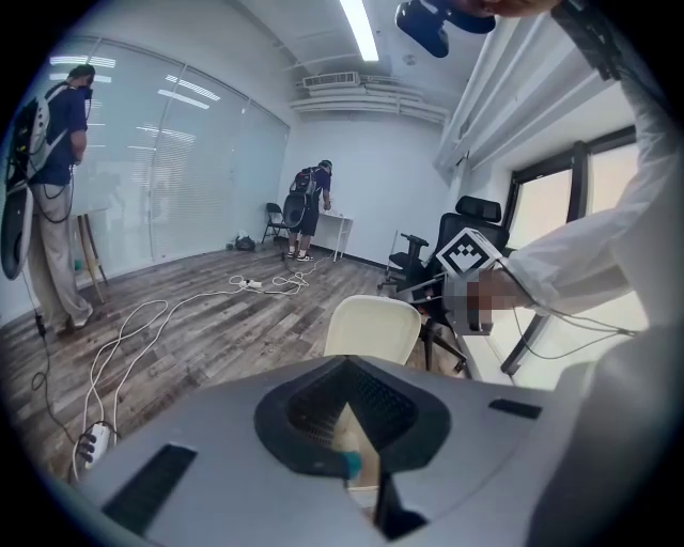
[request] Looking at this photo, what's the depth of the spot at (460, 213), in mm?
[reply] Approximately 1075 mm.
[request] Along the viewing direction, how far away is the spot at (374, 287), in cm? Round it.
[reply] Its depth is about 203 cm.
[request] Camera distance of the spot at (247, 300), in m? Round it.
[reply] The depth is 1.22 m.
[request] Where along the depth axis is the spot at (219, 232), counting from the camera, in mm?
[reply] I'd estimate 2081 mm.
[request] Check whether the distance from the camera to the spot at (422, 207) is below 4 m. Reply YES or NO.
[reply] YES.
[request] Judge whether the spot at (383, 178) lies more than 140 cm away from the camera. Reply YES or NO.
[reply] YES.
